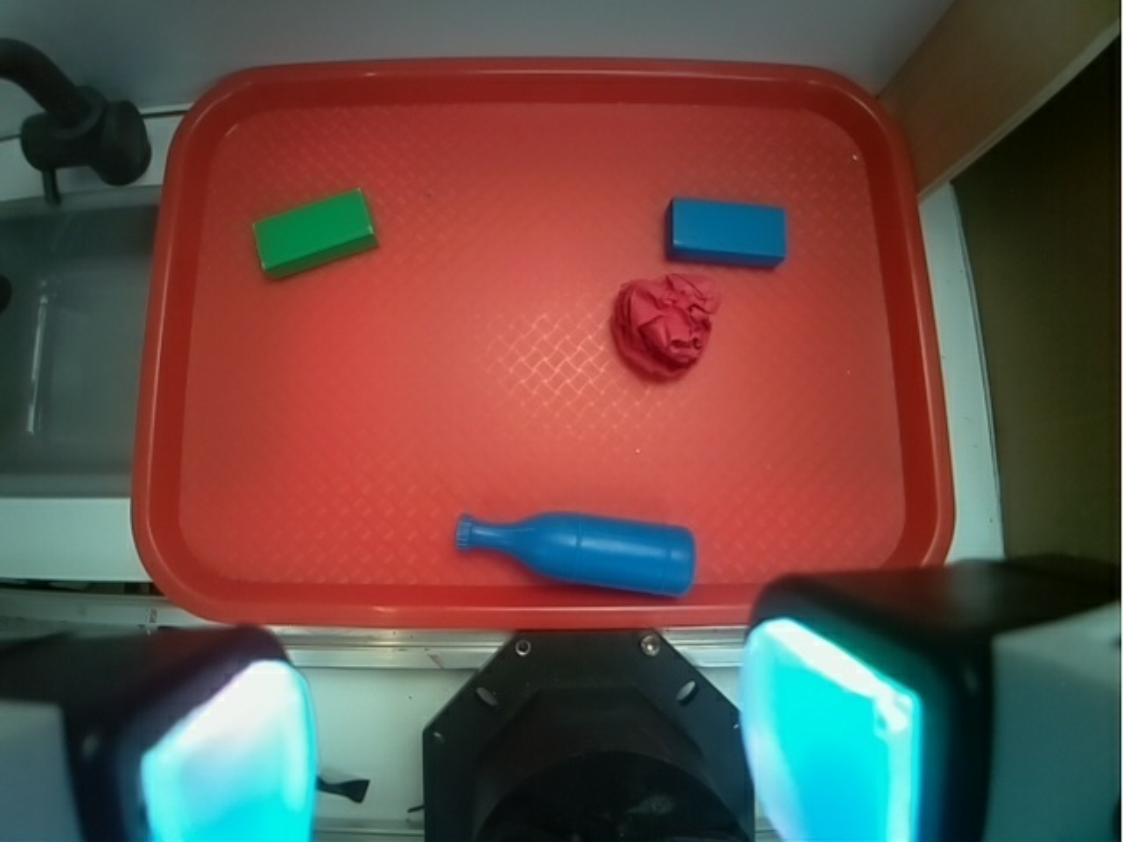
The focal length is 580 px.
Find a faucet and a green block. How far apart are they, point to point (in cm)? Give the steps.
Faucet: pixel (79, 130), depth ~ 27.5 cm
Green block: pixel (329, 228), depth ~ 29.8 cm
Gap in the image plane ~ 13.9 cm
Depth gap = 29.8 - 27.5 = 2.3 cm
Distance = sqrt(gap in the image plane**2 + depth gap**2) = sqrt(13.9**2 + 2.3**2) = 14.1 cm
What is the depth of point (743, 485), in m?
0.284
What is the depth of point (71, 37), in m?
0.276
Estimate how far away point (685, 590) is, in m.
0.255
